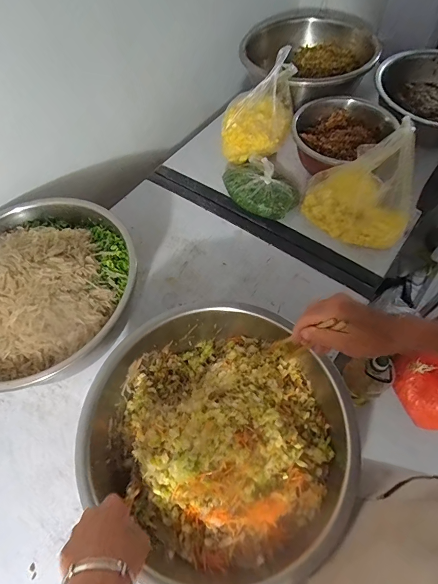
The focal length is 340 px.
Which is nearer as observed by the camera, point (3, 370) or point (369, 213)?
point (3, 370)

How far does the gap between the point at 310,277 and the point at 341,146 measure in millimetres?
366

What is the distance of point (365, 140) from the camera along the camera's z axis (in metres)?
0.828

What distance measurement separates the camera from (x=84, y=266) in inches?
24.22

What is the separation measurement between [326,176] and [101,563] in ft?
2.482

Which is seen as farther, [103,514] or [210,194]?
[210,194]

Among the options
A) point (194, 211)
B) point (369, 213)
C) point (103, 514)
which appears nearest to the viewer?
point (103, 514)

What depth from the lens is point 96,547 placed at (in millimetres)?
332

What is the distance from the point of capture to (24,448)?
587 millimetres

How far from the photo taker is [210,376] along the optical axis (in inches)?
22.21

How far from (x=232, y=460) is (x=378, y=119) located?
0.879 m

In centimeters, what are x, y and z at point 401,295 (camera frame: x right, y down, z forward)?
(75.3, 1.6, 139.3)

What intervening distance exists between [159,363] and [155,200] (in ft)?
1.467

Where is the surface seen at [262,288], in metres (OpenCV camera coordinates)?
(0.091, -0.007, 0.705)

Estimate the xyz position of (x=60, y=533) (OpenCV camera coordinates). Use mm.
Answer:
(-247, 377, 525)

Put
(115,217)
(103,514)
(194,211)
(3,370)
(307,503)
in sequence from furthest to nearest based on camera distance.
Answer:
(194,211), (115,217), (3,370), (307,503), (103,514)

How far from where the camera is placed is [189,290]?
2.376ft

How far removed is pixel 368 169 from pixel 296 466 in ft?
1.904

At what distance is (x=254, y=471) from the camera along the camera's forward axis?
1.520 feet

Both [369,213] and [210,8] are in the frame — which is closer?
[369,213]

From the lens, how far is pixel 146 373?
1.951 ft

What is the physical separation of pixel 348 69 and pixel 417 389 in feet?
3.701

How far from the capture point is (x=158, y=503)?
0.477 m
